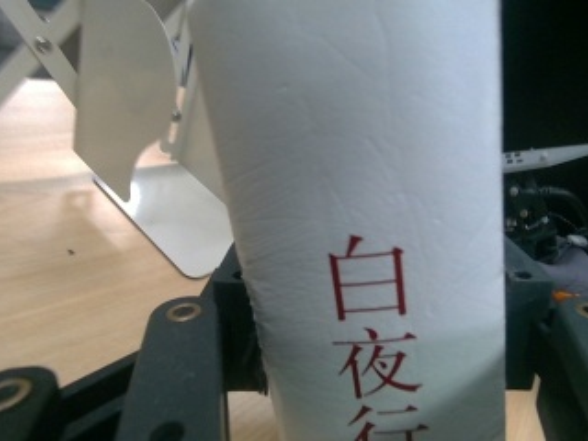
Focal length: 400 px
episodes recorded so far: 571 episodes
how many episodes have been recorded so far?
571 episodes
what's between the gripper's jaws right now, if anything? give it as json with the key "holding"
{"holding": "a white book with red characters on it"}
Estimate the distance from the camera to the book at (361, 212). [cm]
5.6 cm
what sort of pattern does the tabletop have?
light wood grain
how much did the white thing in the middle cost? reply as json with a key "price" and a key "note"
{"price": null, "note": "can't tell the price from the photo"}
